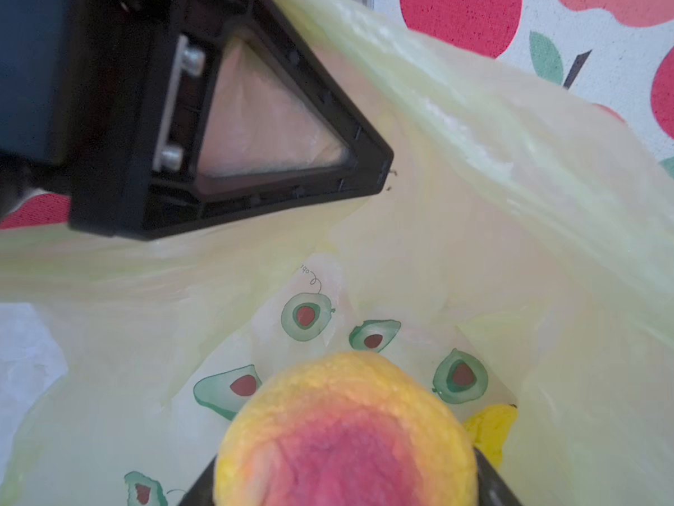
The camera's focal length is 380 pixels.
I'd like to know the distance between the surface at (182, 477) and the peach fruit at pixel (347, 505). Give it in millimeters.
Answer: approx 283 millimeters
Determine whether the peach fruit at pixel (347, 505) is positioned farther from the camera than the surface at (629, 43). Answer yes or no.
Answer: No.
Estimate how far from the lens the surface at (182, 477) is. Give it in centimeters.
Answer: It's about 29.6 centimeters away.
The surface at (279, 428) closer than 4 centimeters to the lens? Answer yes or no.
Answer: No.
